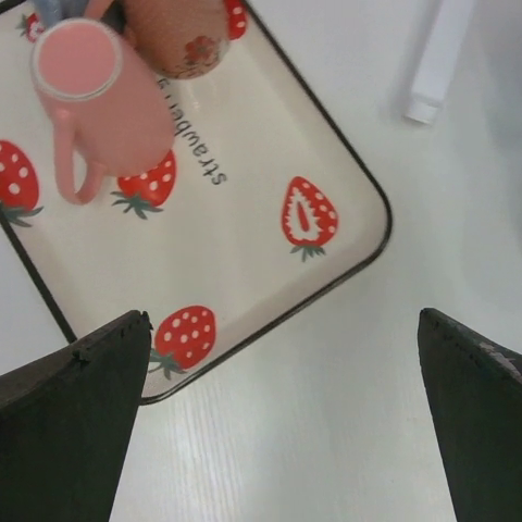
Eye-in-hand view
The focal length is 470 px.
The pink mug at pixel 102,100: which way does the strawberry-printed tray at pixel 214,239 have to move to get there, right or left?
Left.
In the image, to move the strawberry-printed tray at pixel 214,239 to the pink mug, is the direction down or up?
Up.
